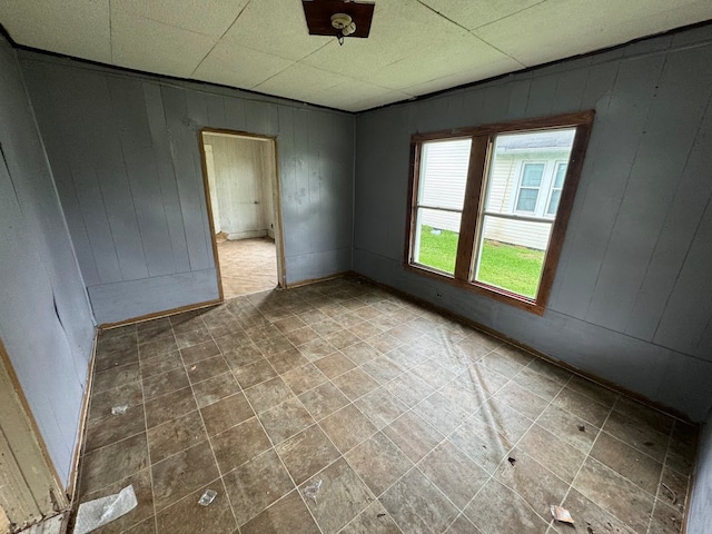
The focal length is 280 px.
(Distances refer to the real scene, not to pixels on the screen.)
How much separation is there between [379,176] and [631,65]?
102 inches

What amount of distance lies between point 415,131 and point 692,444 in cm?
355

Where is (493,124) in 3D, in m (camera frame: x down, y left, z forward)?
(-1.38, -1.33, 2.68)

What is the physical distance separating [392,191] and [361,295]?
153 centimetres

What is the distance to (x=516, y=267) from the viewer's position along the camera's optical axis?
201 inches

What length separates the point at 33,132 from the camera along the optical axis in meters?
2.21

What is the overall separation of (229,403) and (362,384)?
101cm

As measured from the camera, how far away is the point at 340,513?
4.56ft

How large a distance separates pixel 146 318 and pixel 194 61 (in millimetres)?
2669

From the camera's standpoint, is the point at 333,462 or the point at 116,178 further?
the point at 116,178

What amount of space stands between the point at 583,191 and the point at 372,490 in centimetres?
262

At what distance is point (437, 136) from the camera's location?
3.16 metres

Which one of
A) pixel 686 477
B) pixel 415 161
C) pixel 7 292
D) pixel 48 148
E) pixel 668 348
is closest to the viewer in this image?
pixel 7 292

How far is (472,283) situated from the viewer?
313 cm

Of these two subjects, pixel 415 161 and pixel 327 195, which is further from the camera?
pixel 327 195

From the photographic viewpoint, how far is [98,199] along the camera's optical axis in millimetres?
2678

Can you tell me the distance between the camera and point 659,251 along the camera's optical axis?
6.47 ft

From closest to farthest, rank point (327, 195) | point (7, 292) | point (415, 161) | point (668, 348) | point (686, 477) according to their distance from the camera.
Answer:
point (7, 292) → point (686, 477) → point (668, 348) → point (415, 161) → point (327, 195)

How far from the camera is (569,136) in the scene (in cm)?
233

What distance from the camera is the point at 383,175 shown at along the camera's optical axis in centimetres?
393

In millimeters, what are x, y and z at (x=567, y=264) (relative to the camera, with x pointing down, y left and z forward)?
(-24, -1838, 2404)

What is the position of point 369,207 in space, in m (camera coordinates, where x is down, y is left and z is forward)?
(-0.91, -0.21, 4.25)
